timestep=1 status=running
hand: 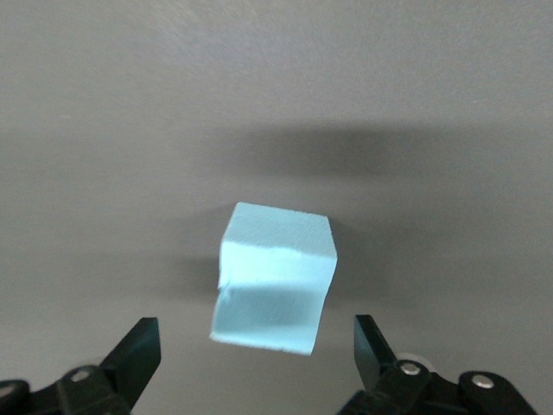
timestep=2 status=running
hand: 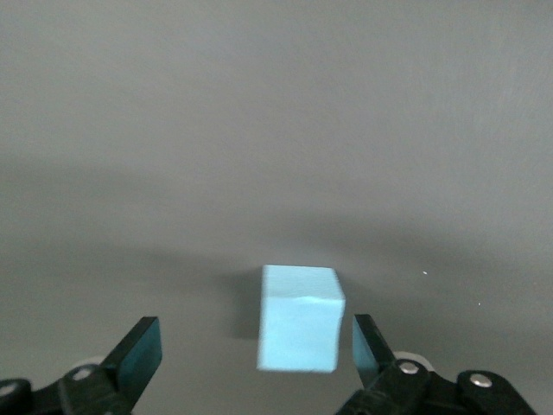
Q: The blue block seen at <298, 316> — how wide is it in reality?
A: 57 mm
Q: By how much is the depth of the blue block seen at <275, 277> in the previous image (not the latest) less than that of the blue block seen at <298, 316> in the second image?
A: 72 mm
